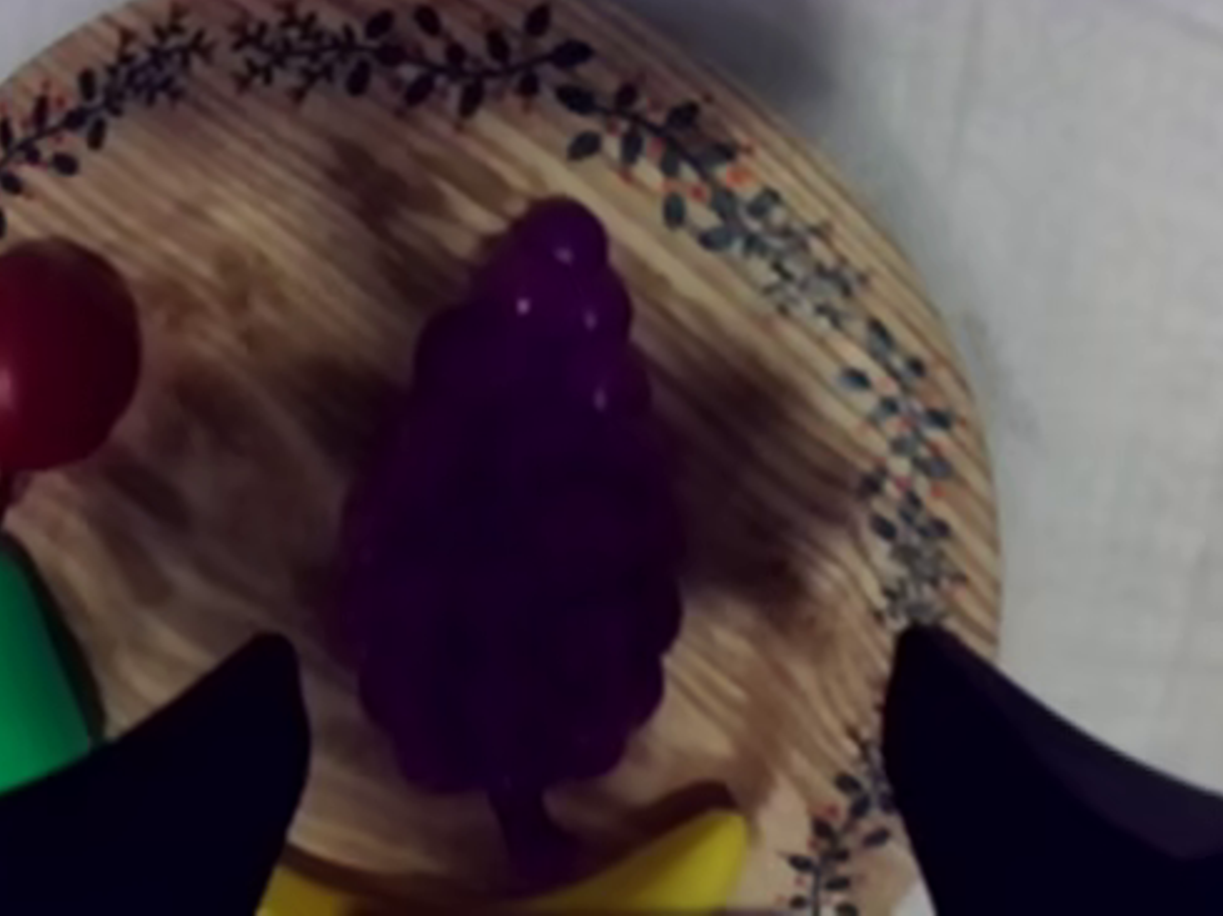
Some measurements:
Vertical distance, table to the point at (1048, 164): 0 in.
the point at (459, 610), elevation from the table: 2 in.
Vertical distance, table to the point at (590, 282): 1 in.
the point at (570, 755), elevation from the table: 2 in.
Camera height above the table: 8 in.
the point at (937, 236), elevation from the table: 0 in.
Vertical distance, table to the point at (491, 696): 2 in.
